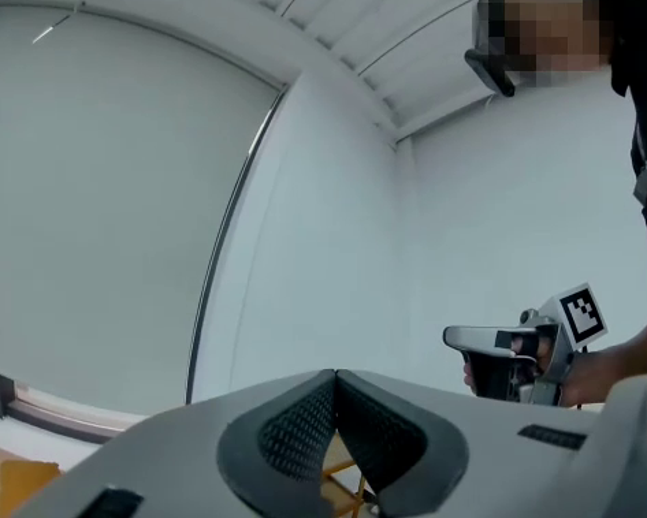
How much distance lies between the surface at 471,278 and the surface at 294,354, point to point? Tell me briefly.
Straight line: 101cm.

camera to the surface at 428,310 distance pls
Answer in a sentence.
It's about 112cm away.

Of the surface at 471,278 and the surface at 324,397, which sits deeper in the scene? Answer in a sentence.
The surface at 471,278 is the more distant one.

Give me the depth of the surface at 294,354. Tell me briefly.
Maybe 79cm.

